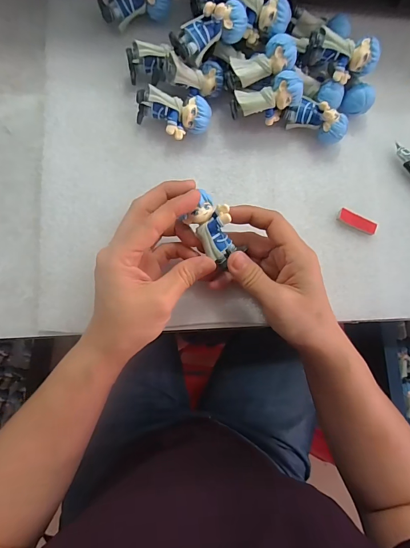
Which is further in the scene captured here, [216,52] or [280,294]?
[216,52]

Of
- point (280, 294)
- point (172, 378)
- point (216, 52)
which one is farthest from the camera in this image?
point (172, 378)

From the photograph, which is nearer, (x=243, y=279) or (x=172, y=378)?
(x=243, y=279)

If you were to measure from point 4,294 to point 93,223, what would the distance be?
9.3 cm

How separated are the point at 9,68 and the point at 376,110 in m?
0.348

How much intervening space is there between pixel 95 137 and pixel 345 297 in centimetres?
26.6

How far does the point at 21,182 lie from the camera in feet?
0.968

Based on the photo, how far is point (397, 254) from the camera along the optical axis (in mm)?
317

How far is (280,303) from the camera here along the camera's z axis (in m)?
0.239

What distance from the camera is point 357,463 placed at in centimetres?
29.5

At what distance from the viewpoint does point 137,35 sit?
32.6cm

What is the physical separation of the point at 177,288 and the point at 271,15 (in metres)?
0.238

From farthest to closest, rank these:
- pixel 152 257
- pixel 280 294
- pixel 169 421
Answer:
1. pixel 169 421
2. pixel 152 257
3. pixel 280 294

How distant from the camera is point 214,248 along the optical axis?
254 mm

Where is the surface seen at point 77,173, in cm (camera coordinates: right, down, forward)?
(-10.9, -8.6, 29.4)

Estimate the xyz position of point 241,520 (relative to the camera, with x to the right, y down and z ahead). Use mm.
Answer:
(26, 171, 225)

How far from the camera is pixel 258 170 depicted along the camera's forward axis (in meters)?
0.317

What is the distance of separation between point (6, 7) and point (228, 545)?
0.465 metres

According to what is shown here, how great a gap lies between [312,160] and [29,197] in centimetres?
25.9

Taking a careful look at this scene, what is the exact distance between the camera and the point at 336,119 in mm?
307

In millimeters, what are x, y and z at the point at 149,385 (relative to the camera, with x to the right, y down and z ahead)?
(-75, 154, 456)

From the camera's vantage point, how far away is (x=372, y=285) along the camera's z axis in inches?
12.12
